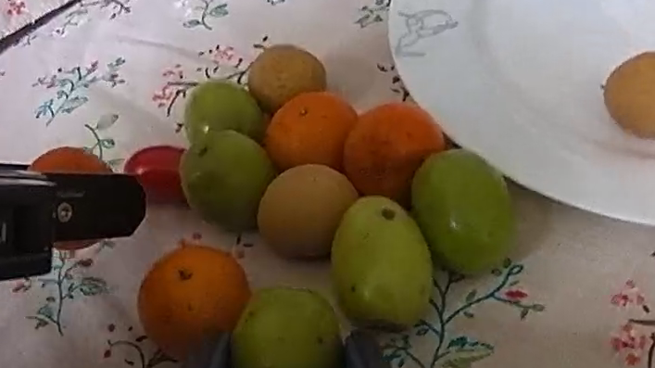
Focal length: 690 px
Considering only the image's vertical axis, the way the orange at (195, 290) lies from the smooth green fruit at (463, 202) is down.
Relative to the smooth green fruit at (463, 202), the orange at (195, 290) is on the left in the image.
